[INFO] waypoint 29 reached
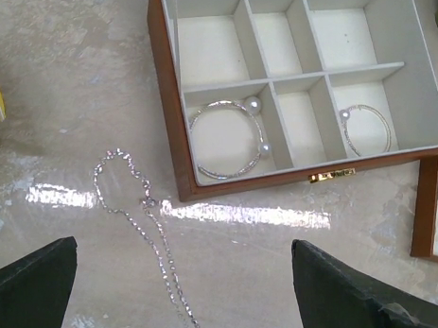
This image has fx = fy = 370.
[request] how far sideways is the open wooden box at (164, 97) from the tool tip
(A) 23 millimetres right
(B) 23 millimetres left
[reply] B
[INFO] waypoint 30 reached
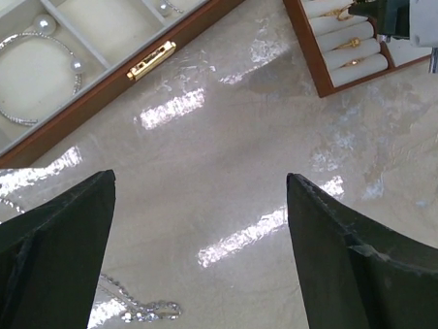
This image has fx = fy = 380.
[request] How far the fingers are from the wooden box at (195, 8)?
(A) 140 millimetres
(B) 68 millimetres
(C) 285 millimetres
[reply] A
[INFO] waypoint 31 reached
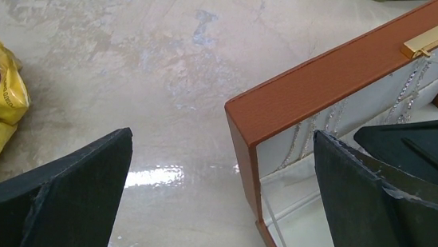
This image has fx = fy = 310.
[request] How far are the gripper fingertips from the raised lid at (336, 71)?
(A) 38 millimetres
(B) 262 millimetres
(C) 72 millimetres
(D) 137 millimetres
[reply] C
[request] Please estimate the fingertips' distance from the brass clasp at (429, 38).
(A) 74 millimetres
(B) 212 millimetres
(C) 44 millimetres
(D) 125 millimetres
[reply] D
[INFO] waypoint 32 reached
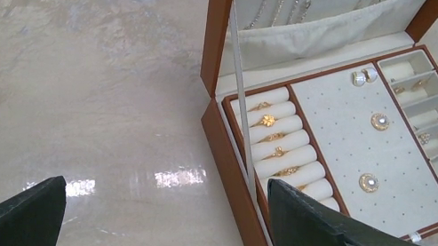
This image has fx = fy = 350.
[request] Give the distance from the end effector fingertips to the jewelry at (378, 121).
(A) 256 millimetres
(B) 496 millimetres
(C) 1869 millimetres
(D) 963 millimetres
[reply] A
